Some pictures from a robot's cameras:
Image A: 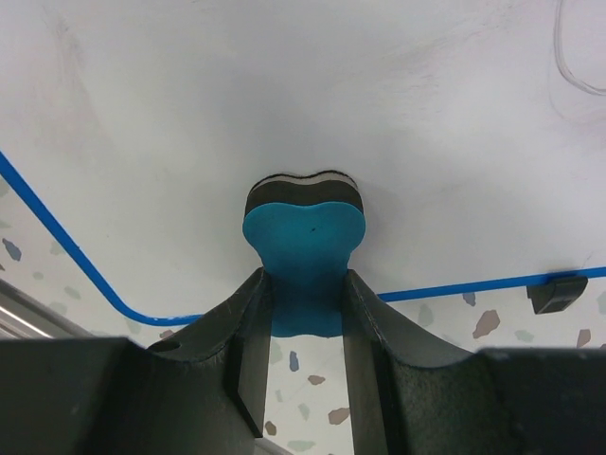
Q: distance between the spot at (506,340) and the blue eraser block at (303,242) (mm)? 162
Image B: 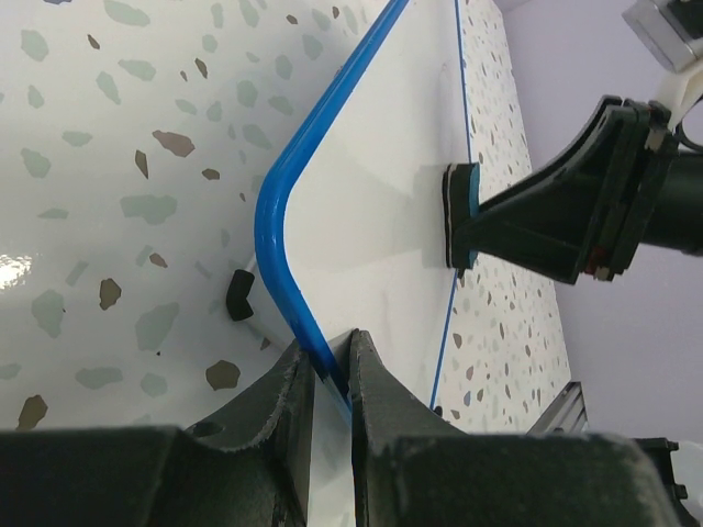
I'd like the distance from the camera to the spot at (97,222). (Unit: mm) 170
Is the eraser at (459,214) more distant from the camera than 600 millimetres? no
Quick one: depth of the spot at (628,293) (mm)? 735
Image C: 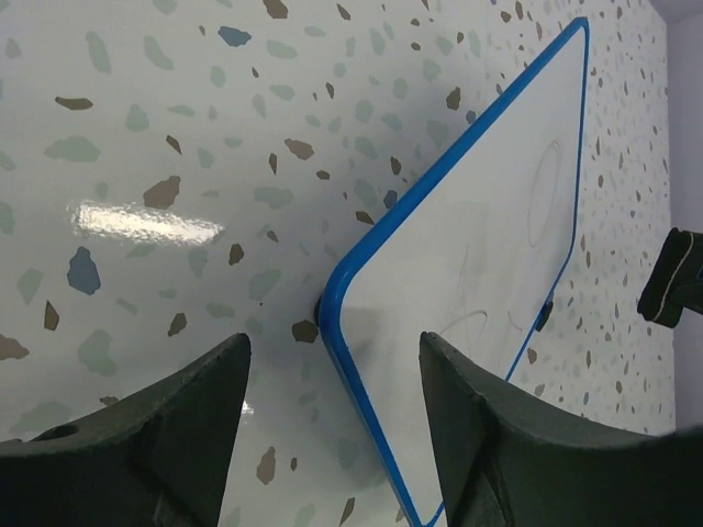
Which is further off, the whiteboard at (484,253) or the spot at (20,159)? whiteboard at (484,253)
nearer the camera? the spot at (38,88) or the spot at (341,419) spot at (38,88)
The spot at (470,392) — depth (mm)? 91
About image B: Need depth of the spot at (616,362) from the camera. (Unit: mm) 748
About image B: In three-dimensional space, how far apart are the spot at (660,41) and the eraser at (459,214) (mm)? 134
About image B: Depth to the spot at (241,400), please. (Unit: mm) 88
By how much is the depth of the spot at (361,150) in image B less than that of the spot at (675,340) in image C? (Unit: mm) 561
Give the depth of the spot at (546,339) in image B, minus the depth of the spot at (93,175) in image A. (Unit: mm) 539
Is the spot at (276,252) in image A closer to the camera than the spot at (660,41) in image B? yes
